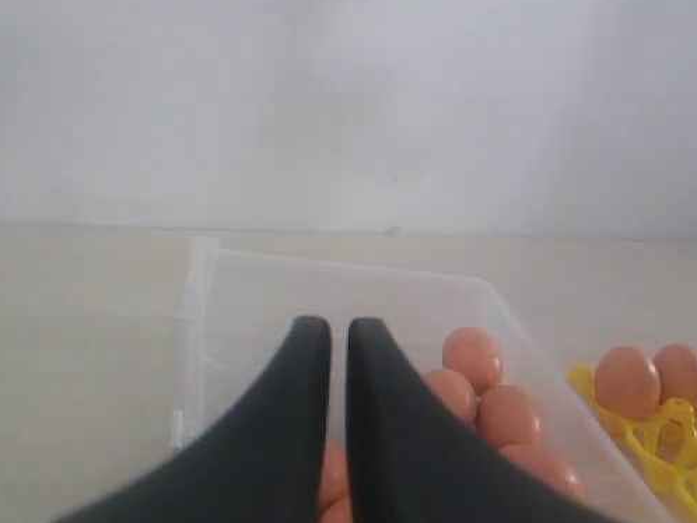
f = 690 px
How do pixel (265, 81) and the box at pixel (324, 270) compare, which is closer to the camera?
The box at pixel (324, 270).

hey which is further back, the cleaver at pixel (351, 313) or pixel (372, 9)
I can't spot any cleaver.

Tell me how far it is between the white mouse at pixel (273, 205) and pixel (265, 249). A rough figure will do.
I can't find the white mouse in this picture.

